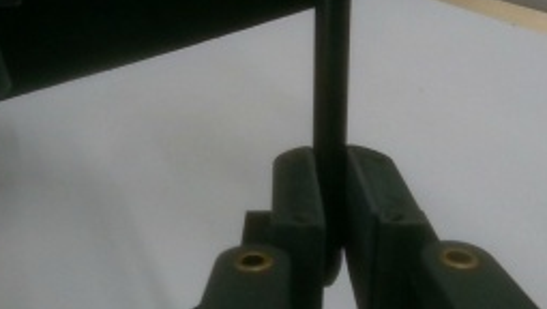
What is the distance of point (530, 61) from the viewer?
0.40 metres

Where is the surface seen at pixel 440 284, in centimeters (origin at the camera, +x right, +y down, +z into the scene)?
(2.2, 1.7, 6.1)

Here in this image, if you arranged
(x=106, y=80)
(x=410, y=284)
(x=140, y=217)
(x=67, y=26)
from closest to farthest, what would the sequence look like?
(x=410, y=284) → (x=140, y=217) → (x=106, y=80) → (x=67, y=26)

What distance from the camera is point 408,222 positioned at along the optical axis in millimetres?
71

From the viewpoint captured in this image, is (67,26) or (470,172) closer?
(470,172)

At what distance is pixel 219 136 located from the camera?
0.36 meters

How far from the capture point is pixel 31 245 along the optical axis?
0.960 feet

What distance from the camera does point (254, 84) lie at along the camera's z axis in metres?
0.42

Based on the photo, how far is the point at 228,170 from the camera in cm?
32.6

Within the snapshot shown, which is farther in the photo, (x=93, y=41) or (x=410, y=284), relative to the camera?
(x=93, y=41)

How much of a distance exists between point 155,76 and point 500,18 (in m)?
0.39

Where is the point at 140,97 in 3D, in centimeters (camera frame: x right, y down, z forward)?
(-12.2, -5.2, 43.2)

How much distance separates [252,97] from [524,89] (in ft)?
0.73

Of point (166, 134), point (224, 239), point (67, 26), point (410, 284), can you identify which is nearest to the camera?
point (410, 284)

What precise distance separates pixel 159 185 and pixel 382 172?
0.840ft

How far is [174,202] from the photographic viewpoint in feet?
1.00

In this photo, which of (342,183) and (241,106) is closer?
(342,183)

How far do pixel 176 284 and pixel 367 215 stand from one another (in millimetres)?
195

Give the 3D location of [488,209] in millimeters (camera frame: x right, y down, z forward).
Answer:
(123, 31, 263)

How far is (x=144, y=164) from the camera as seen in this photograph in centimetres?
34.7

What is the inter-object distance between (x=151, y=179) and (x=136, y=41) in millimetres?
605

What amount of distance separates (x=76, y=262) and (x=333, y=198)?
0.23 m

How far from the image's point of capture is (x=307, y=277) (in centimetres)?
7.5
